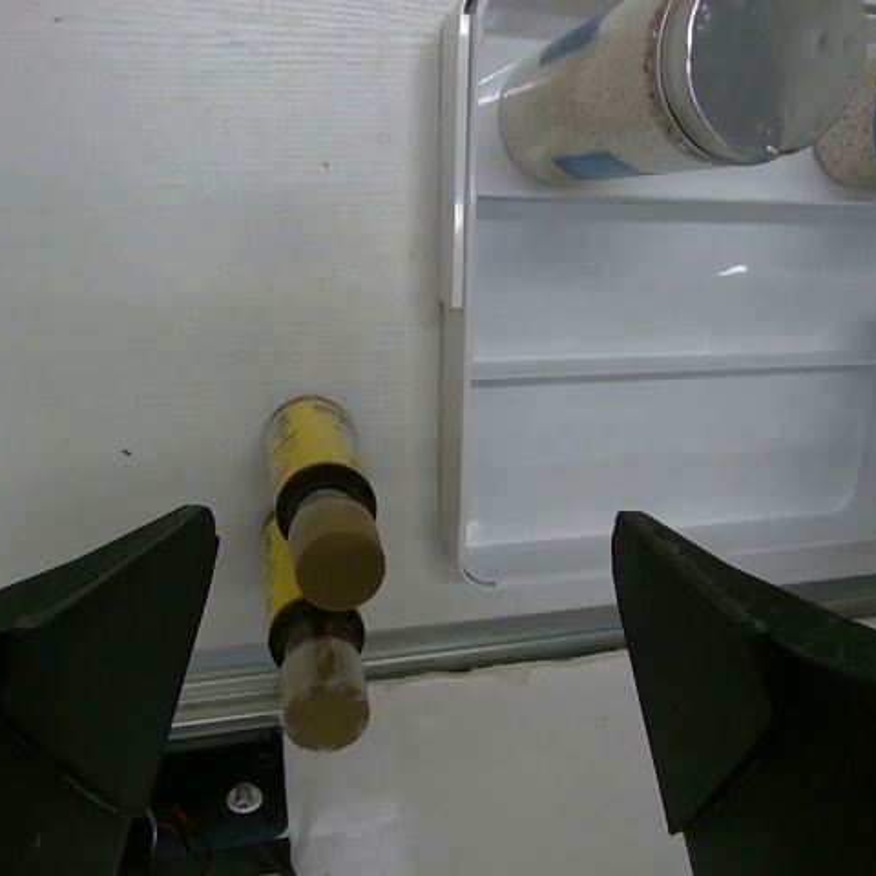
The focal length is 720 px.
**Do I correct left or right to get aligned with the white tray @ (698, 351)?**
right

**fingertips to the white tray, forward component along the gripper's axis only? Measure in centimetres. Digits only.**
20.3

